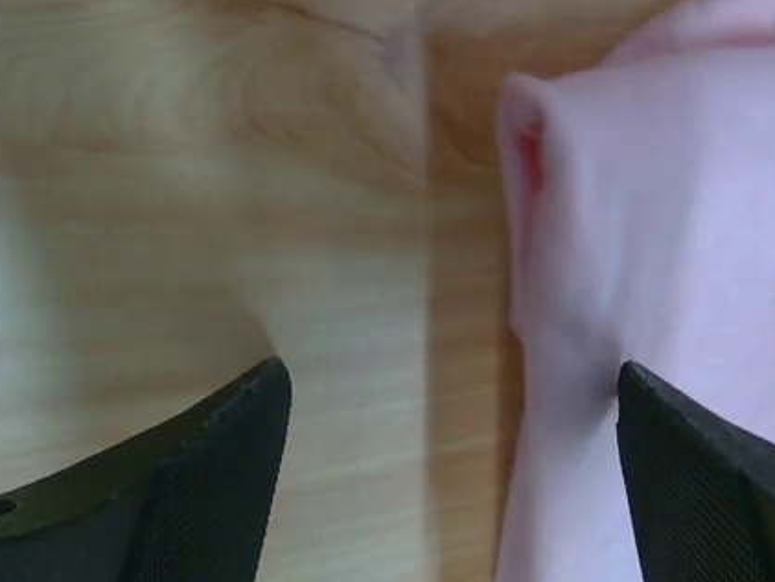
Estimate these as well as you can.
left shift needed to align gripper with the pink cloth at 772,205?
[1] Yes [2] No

[2] No

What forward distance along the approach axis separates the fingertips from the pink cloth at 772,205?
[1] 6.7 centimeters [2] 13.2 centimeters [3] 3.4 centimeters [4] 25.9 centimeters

[3] 3.4 centimeters

